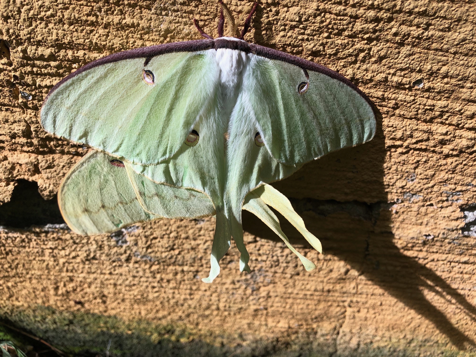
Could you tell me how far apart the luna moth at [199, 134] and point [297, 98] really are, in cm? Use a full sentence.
The 3D distance between the luna moth at [199, 134] and point [297, 98] comes to 3.0 cm.
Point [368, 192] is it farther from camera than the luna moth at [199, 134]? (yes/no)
Yes
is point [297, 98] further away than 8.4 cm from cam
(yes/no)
Yes
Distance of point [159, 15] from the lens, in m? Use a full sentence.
Relative to the camera, point [159, 15] sits at a depth of 0.135 m.
